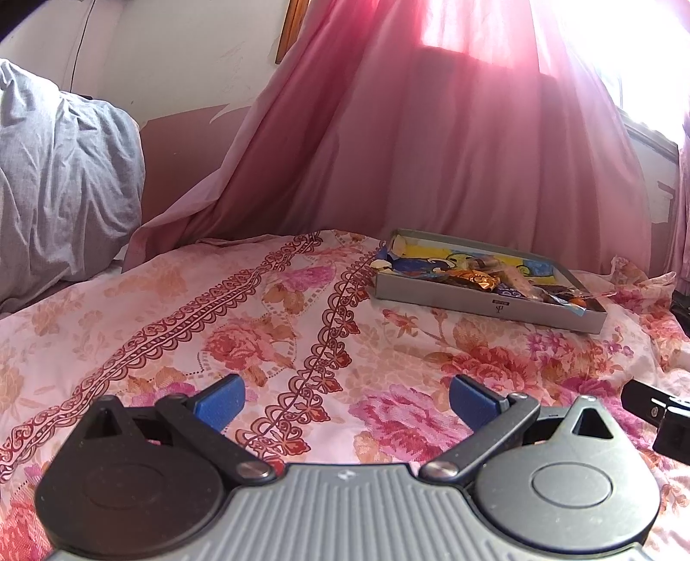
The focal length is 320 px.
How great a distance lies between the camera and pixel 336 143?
0.636 metres

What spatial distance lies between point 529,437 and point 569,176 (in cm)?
83.6

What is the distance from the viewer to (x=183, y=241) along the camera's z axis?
0.605 m

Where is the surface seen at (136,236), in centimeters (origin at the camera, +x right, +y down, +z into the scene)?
(-37.3, -11.1, 46.5)

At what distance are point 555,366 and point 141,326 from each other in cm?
52.1

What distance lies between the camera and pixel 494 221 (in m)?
0.722

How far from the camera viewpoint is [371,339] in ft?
1.282

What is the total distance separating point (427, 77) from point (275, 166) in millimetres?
446

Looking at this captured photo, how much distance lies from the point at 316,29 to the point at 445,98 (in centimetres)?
35.5

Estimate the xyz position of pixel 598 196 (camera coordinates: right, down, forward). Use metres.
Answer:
(0.554, -0.228, 0.516)

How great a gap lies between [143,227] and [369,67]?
555 mm

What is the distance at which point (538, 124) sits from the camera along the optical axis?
0.578 metres

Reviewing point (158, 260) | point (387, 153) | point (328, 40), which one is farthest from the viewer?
point (387, 153)

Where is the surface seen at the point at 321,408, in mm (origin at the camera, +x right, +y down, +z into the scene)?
(-23, 99, 278)

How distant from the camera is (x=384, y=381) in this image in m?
0.329

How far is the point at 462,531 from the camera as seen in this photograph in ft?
0.138

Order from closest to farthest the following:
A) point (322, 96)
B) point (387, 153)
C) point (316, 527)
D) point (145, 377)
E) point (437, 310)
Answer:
1. point (316, 527)
2. point (145, 377)
3. point (437, 310)
4. point (322, 96)
5. point (387, 153)

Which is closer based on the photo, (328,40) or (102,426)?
(102,426)

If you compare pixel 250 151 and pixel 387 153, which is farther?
pixel 387 153

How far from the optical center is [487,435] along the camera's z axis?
0.072m

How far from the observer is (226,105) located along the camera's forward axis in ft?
2.616

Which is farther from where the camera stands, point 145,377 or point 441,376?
point 441,376

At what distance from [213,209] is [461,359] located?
0.559 m
